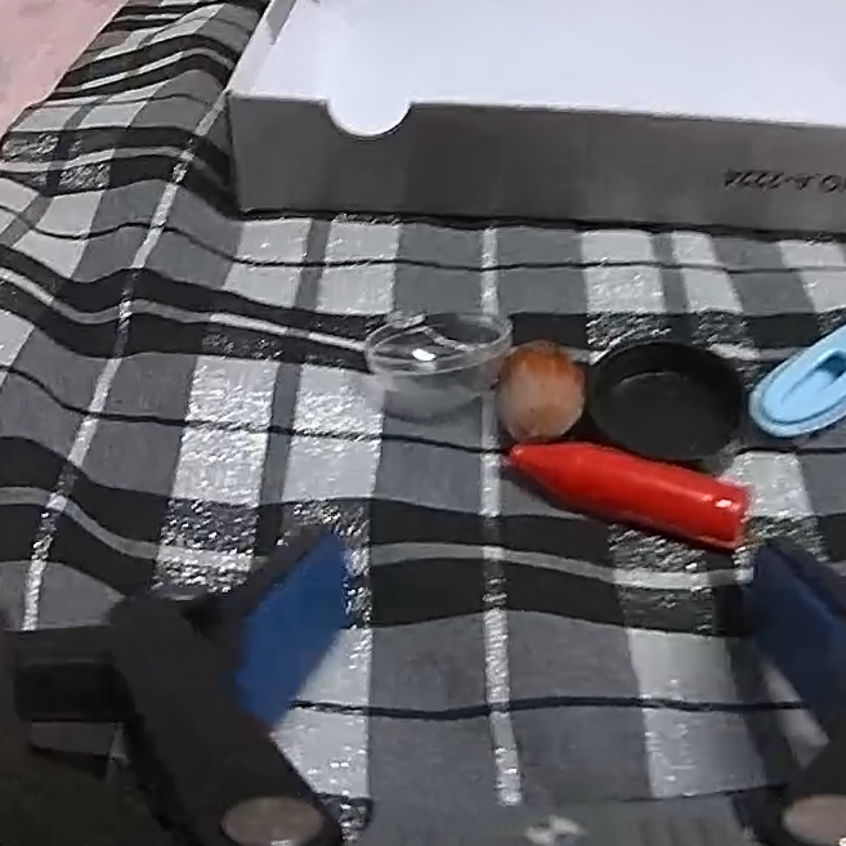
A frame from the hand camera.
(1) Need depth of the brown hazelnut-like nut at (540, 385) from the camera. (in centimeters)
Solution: 19cm
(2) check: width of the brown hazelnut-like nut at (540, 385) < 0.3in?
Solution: no
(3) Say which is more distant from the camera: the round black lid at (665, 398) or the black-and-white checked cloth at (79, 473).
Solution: the round black lid
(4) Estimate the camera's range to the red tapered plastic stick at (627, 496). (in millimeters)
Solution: 176mm
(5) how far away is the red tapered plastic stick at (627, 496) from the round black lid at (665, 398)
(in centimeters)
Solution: 3cm
